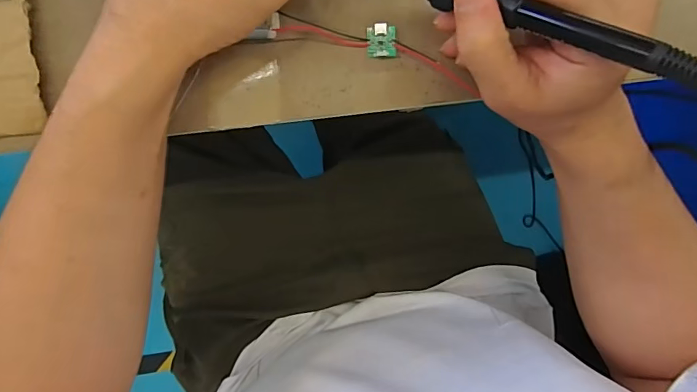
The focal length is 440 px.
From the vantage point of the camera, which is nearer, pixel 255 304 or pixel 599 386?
pixel 599 386

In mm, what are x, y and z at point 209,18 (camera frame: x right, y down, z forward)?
(-64, -82, 194)

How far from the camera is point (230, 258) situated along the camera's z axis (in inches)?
17.24

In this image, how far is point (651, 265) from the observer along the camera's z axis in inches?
11.13

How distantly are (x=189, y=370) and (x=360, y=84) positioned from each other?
376mm

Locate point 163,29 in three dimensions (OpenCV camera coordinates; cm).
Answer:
(-8.4, -7.5, 19.1)

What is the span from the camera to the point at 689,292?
11.62 inches

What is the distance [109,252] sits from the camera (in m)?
0.233

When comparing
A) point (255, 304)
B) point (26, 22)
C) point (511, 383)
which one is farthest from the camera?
point (255, 304)

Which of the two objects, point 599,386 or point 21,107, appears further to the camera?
point 599,386

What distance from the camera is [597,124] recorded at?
24.8cm

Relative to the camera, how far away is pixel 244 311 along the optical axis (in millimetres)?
434

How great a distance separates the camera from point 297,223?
1.443 feet

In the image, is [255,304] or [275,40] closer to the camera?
[275,40]

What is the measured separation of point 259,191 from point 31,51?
0.782 ft

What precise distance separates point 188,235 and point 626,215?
391 mm

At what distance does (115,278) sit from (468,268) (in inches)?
12.26

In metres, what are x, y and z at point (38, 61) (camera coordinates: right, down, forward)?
(-0.179, -0.078, 0.243)

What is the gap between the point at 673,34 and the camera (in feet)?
0.991

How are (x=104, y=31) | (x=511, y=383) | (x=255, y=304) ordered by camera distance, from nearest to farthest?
(x=104, y=31), (x=511, y=383), (x=255, y=304)

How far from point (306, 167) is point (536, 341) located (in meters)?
0.360

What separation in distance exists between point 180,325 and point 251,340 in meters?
0.103

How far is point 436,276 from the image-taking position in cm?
42.2
